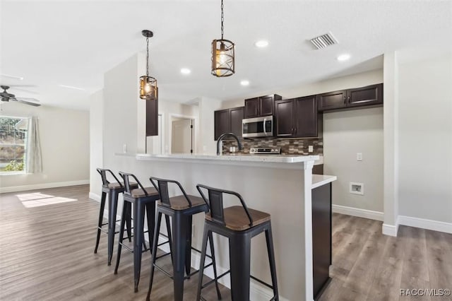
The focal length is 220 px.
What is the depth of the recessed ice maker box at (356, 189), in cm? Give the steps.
Edges: (349, 188), (363, 188)
Actual size ≈ 24.9 cm
Size in pixels = 363 - 349 = 14 px
Distance from the camera = focal length × actual size / size in pixels = 220 × 24.9 / 14 = 391.3 cm
